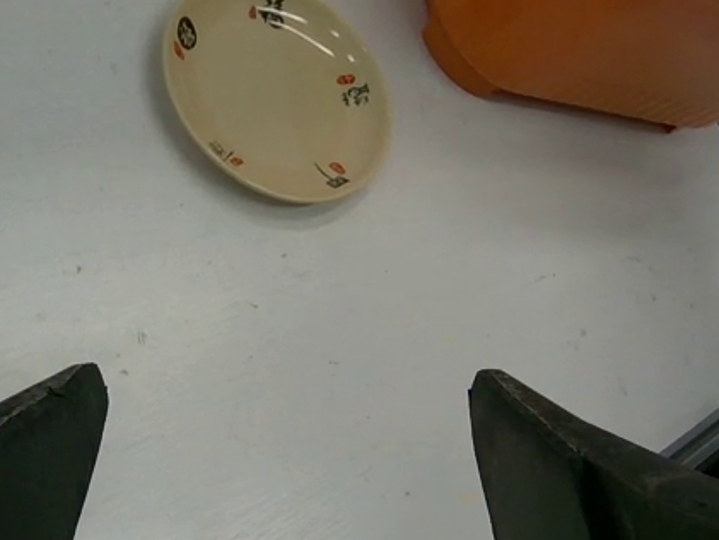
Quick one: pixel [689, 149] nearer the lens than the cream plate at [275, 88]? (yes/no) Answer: no
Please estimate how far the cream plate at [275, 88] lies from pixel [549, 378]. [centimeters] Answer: around 26.8 cm
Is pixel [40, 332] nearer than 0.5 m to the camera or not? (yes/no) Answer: yes
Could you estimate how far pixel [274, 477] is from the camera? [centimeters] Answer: around 34.3 cm
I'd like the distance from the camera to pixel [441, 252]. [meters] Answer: around 0.455 m
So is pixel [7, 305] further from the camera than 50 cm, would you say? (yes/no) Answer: no
